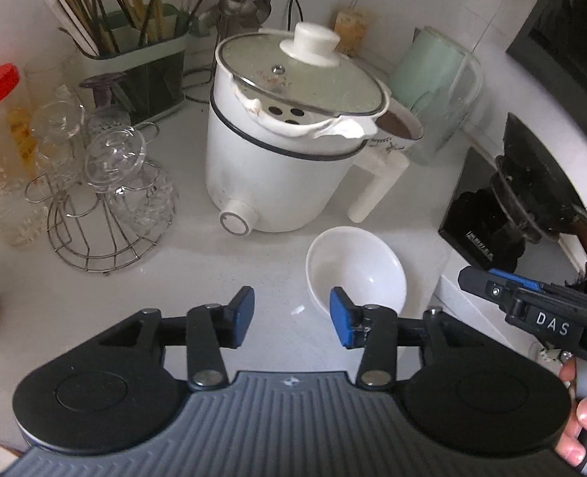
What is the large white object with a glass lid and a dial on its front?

An electric pot

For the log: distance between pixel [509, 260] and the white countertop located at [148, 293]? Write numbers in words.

Six hundred twenty-six millimetres

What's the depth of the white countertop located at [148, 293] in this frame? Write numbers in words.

Two hundred sixty-eight millimetres

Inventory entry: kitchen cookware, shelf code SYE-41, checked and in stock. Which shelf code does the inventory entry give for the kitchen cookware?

SYE-41

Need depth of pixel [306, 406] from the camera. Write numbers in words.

Fifty-three millimetres

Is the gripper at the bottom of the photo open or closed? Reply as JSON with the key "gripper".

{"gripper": "open"}

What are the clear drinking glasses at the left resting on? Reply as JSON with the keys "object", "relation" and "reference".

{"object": "clear glasses", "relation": "on", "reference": "round wire rack"}

